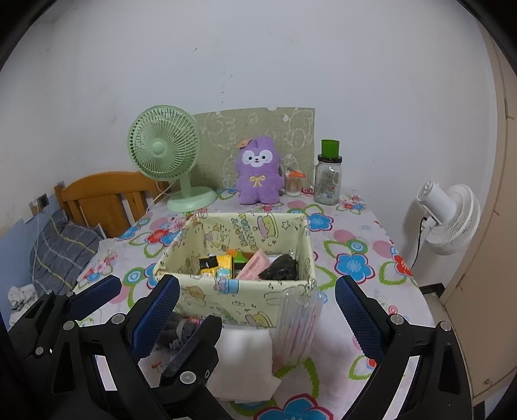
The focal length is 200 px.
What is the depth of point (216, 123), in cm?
61.3
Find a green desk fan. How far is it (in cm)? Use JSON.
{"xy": [164, 139], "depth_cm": 42.9}
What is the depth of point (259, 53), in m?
0.472
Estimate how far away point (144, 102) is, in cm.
57.4
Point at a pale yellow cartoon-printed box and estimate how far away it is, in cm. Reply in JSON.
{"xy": [245, 302], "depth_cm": 21.6}
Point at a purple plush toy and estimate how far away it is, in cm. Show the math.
Position in the image: (259, 181)
Endpoints: (237, 171), (278, 169)
Apparent size = sqrt((278 - 237)**2 + (171 - 169)**2) = 41 px
Real size ~ 12.4 cm
Distance from the camera = focal length * real size / apparent size = 200 * 12.4 / 41 = 60.5 cm
